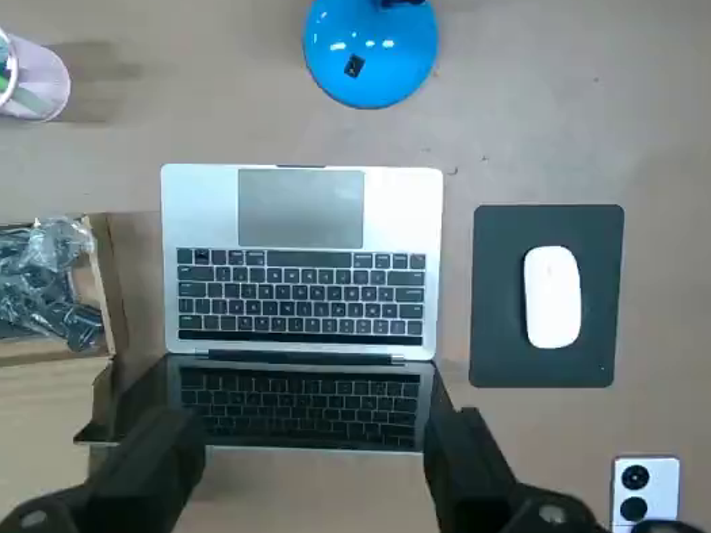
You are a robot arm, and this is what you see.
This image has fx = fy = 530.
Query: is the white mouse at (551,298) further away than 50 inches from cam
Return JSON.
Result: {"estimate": false}
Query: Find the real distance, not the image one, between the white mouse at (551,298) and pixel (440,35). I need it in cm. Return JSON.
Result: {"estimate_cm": 30}
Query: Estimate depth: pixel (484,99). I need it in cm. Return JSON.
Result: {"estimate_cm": 55}
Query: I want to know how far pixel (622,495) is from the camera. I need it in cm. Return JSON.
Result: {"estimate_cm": 62}
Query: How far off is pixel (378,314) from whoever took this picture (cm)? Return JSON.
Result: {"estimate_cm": 58}
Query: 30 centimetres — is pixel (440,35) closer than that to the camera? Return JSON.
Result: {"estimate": false}
